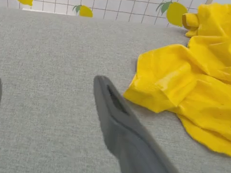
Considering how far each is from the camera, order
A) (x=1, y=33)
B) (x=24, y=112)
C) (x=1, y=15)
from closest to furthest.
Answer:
(x=24, y=112) < (x=1, y=33) < (x=1, y=15)

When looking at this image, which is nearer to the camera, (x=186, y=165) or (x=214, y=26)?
(x=186, y=165)

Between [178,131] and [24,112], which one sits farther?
[178,131]

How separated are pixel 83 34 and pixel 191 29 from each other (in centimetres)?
18.3

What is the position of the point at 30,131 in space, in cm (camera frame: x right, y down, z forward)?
(-7.3, 4.1, 20.1)

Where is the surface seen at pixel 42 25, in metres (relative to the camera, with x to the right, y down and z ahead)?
(-0.111, -0.097, 0.356)

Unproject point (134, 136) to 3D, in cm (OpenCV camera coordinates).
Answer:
(0.6, 1.6, 8.4)

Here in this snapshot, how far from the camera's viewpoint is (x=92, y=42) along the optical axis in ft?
1.121

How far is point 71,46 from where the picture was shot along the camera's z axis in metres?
0.317

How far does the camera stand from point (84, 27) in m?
0.381

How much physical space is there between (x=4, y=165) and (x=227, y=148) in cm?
19.2

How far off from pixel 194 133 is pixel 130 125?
0.175 meters

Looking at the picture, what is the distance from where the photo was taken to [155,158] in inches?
3.03

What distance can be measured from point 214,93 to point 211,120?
3.8 centimetres

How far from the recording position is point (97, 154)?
20.5cm

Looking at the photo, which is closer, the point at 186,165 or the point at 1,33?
the point at 186,165

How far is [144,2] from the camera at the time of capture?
0.919 meters

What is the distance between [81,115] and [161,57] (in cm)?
13.1

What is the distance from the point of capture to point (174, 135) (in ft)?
0.800

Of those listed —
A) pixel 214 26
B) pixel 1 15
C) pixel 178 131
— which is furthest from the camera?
pixel 214 26

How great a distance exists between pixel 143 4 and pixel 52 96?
0.772 meters

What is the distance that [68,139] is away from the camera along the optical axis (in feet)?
0.679

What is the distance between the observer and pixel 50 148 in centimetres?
19.6
